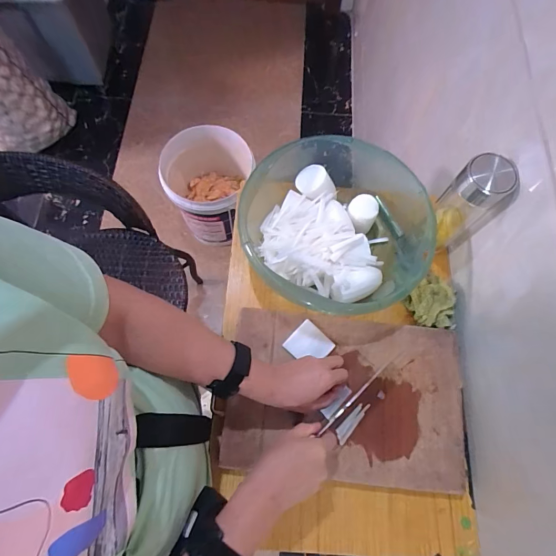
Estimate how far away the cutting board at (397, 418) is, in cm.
54.8
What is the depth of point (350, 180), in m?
0.55
